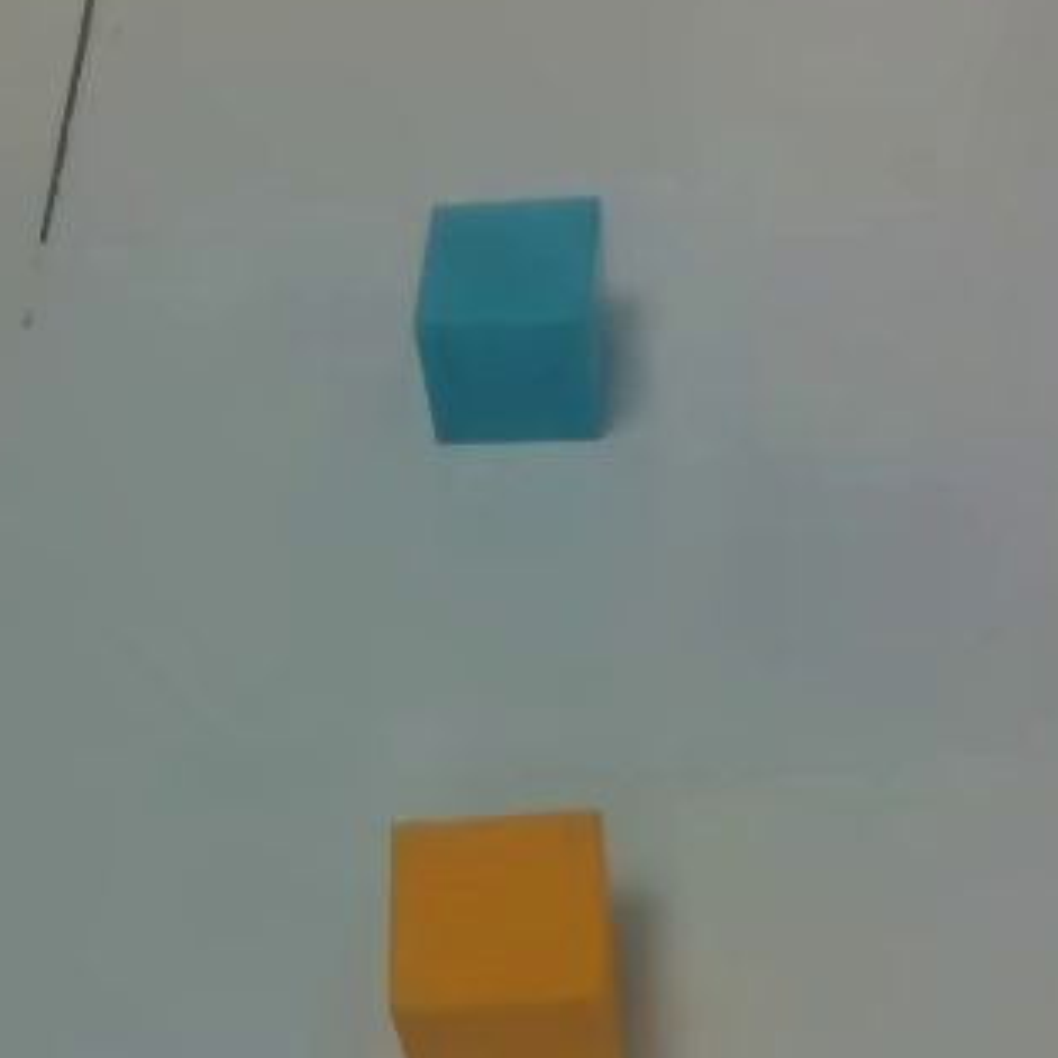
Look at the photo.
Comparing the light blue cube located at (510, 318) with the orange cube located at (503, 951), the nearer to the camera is the orange cube.
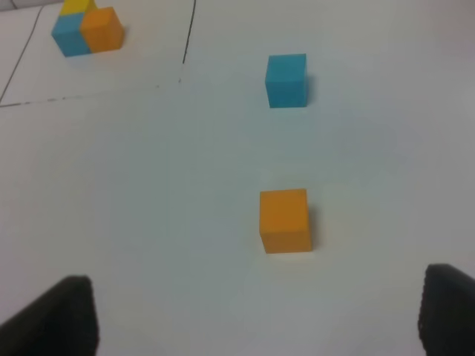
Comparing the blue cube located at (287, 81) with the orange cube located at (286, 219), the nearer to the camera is the orange cube.
